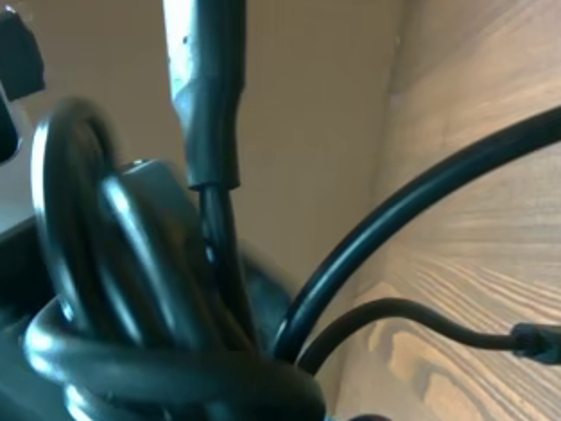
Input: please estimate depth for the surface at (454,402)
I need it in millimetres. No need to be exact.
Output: 523
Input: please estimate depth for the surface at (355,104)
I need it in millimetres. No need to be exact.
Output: 911
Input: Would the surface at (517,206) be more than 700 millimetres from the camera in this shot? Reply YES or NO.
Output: NO
